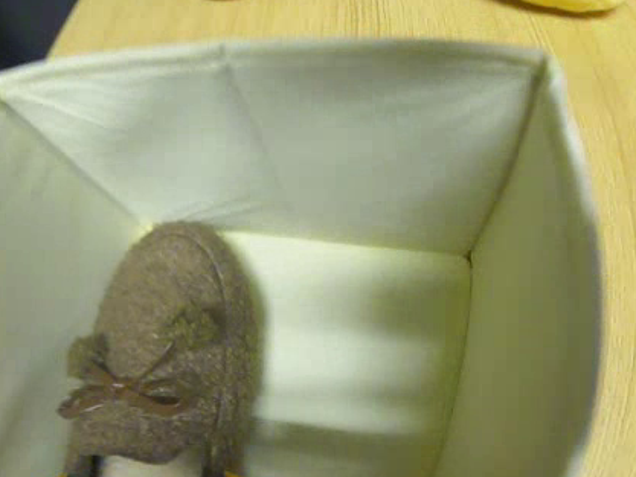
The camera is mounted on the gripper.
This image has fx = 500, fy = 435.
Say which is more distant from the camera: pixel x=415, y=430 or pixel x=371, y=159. Pixel x=415, y=430
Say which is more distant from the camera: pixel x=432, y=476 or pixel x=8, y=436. Pixel x=432, y=476
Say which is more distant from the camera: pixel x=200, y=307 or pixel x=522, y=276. Pixel x=200, y=307
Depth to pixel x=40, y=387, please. 18.7 centimeters
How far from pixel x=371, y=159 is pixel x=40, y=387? 17.9 centimeters
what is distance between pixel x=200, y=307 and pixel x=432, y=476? 15.7 centimeters
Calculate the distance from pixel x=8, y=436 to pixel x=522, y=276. 21.4 centimeters
